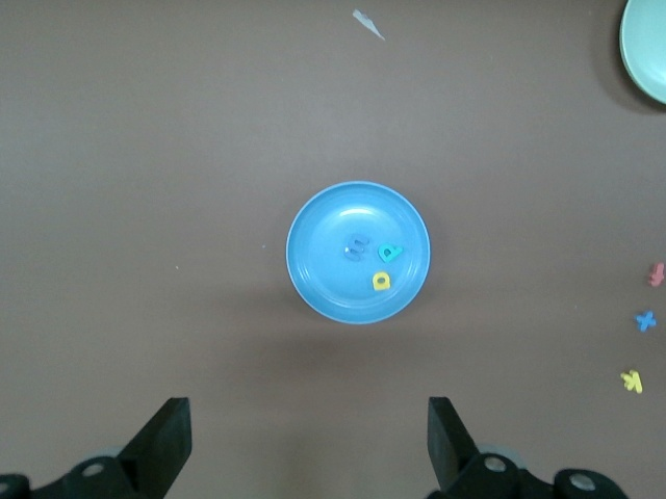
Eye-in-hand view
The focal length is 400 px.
Tell me whether the blue plate near (357,239) is left or right of the end effector.
Answer: Right.
What's the approach distance from the fingertips to the blue plate near (357,239)? (Unit: centimeters)
Answer: 40.9 cm.
In the gripper frame, how far must I translate up or down so I'm aligned with the blue plate near (357,239)? (Unit: centimeters)
Answer: 4.7 cm up.
